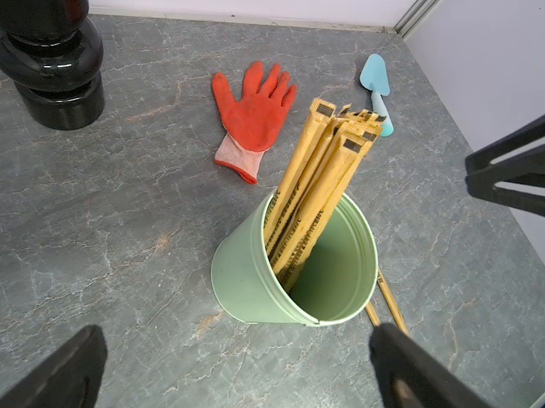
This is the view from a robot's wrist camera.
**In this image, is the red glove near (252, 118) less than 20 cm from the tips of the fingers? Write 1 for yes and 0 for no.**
0

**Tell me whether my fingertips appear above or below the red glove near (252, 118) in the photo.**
below

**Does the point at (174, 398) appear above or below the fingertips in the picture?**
below

